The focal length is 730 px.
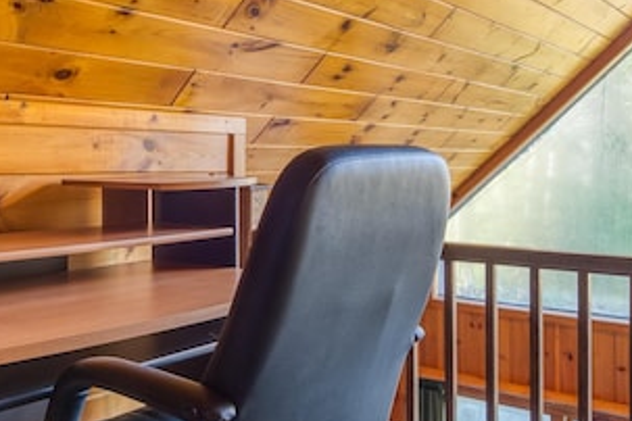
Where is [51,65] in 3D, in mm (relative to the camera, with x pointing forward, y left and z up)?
(1848, 696, 381)

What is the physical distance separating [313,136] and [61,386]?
212 centimetres

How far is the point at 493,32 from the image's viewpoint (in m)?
3.16

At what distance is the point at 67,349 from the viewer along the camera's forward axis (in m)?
1.30

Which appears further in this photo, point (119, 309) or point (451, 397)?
point (451, 397)

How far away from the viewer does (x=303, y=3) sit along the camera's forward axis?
2245 millimetres

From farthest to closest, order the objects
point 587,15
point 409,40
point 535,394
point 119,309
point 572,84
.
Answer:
point 572,84
point 587,15
point 409,40
point 535,394
point 119,309

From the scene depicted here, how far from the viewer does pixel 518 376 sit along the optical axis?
4.78 m

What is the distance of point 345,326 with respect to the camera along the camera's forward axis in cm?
108

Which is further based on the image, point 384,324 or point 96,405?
point 96,405

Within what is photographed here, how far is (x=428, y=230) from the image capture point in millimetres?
1192

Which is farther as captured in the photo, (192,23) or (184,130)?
(184,130)

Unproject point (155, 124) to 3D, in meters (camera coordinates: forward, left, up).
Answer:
(2.36, 0.53, 0.29)

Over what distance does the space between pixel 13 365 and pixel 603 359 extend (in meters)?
3.78

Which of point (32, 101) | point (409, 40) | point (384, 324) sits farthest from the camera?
point (409, 40)

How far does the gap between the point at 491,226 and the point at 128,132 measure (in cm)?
300

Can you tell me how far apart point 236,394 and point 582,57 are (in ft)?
11.7

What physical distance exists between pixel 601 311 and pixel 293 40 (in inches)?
116

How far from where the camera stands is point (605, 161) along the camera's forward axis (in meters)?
4.23

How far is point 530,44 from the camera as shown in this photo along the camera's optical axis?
11.5 ft

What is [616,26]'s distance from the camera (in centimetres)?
392

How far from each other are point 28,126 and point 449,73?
6.50 ft

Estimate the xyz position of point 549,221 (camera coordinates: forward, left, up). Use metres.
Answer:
(4.46, -1.36, -0.06)
